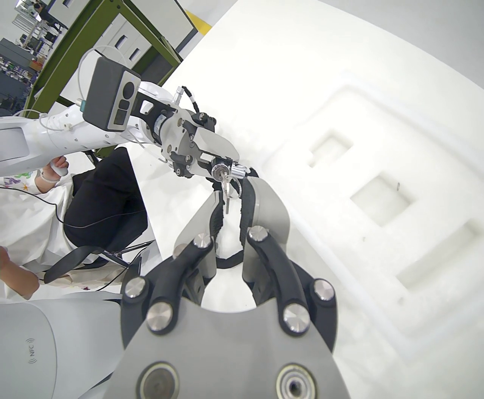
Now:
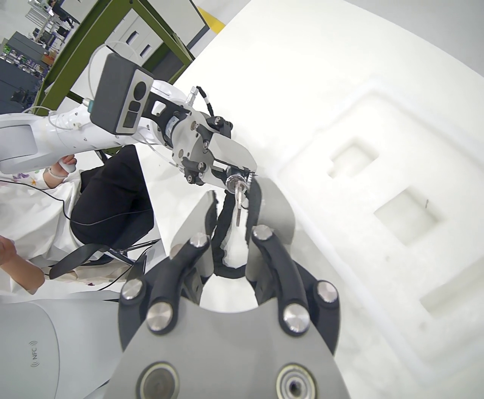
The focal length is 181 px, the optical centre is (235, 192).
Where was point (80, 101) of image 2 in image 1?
[70, 105]
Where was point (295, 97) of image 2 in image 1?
[277, 95]
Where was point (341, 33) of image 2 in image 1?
[319, 33]
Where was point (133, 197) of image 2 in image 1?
[126, 198]
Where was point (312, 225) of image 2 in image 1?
[294, 212]
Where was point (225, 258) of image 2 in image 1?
[217, 250]
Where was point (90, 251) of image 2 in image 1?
[84, 254]
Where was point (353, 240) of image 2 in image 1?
[333, 224]
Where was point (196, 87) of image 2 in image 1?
[182, 87]
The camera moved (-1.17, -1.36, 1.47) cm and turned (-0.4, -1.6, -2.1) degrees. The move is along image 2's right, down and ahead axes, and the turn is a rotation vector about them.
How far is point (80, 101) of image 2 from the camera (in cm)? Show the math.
Match in image 1: (70, 105)
Lens distortion: too large to triangulate
Depth by eye ~ 95.8 cm
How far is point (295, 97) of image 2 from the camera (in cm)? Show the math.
Match in image 1: (277, 95)
Lens distortion: small
With the camera's turn undone = (277, 95) rotated by (0.4, 1.6, 2.1) degrees = (286, 94)
Shift in x = 286 - 295 = -9 px, too small to triangulate
Depth by eye ~ 31.7 cm
